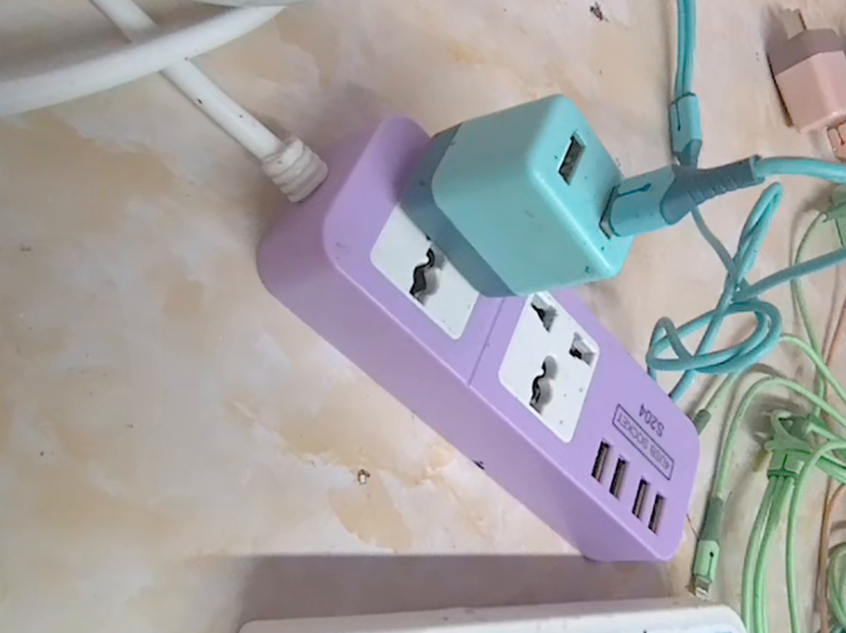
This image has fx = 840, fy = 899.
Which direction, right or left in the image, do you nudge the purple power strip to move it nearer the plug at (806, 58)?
right
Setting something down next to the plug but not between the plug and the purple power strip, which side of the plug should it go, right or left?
right
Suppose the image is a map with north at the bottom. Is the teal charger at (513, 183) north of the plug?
yes
